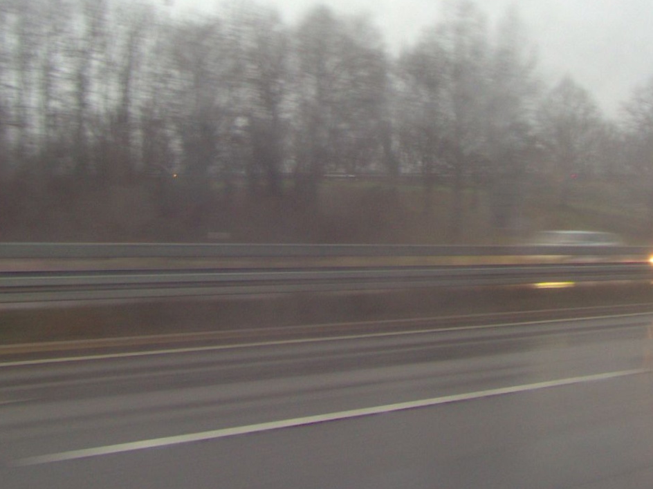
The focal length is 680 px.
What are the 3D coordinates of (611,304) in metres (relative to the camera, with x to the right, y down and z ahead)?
(5.61, 1.14, 13.88)

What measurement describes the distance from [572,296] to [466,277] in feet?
7.91

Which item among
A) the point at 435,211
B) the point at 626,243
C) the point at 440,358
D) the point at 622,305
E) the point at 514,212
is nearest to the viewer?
the point at 440,358

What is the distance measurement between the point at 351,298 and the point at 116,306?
4288mm

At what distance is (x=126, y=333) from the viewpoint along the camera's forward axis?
28.2 ft

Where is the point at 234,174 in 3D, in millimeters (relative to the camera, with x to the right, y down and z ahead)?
(-5646, -4111, 41189)

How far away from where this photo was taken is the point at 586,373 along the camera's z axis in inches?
287

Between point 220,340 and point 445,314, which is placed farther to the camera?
point 445,314

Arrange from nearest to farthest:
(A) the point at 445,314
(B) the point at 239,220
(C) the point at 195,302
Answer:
(C) the point at 195,302 → (A) the point at 445,314 → (B) the point at 239,220

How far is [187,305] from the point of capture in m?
9.93

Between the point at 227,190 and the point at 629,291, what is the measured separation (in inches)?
1390

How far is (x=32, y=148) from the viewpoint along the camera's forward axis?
1529 inches

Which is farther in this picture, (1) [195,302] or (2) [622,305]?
(2) [622,305]

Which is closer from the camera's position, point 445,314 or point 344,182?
point 445,314

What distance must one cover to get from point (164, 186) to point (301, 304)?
1272 inches

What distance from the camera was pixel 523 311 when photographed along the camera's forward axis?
494 inches

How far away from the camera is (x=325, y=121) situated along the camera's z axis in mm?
42396

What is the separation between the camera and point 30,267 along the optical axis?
942cm

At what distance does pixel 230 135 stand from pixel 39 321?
109 feet

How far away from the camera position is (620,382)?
6.86 m

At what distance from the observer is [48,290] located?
28.9ft

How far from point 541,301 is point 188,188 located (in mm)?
37778

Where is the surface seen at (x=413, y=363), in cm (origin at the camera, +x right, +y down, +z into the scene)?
(91, 122, 733)
